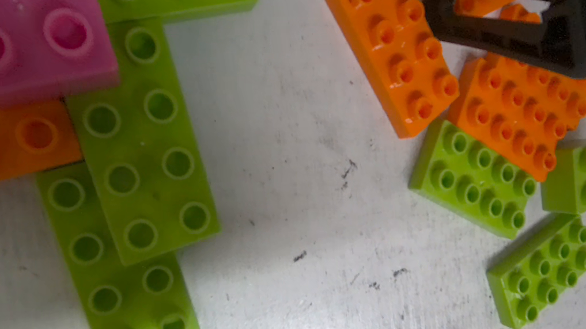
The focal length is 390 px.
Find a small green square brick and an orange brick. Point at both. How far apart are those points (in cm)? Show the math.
Small green square brick: at (585, 174), depth: about 19.4 cm
Orange brick: at (522, 108), depth: about 18.7 cm
Offset in the image plane: about 4.6 cm
Depth offset = 19.4 - 18.7 = 0.7 cm
Straight-line distance = sqrt(offset in the image plane^2 + depth offset^2) = sqrt(4.6^2 + 0.7^2) = 4.7 cm
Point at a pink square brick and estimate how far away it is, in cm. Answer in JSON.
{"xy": [14, 14], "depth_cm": 8.3}
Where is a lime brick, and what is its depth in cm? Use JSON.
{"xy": [470, 180], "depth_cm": 17.8}
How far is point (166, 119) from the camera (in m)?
0.112
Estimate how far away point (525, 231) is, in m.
0.207
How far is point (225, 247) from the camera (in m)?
0.146
